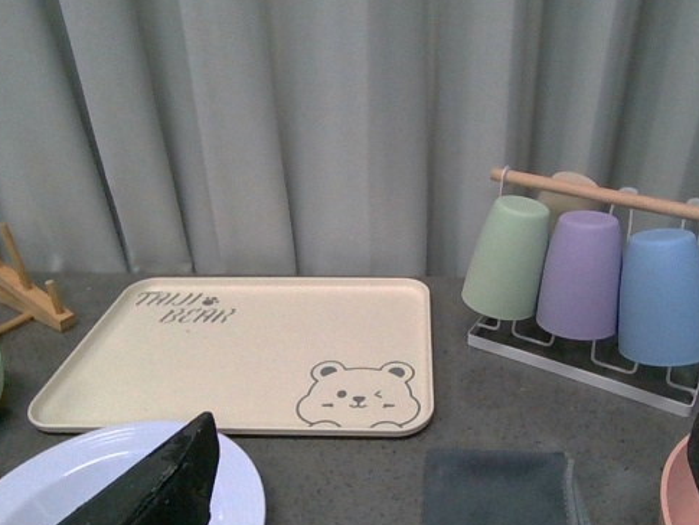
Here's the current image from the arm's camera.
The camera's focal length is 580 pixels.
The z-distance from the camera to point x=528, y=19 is 0.631m.
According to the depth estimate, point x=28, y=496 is 0.433m from the camera.
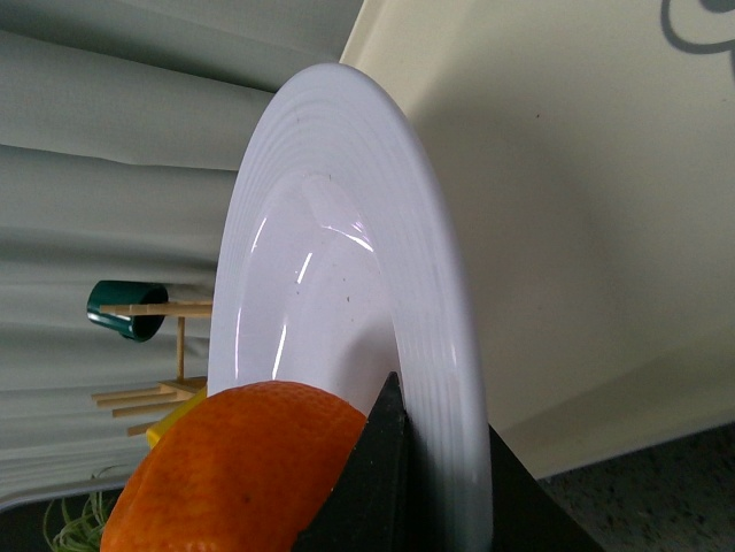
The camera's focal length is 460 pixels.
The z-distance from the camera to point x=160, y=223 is 0.437m.
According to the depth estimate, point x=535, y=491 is 0.067m from the camera.
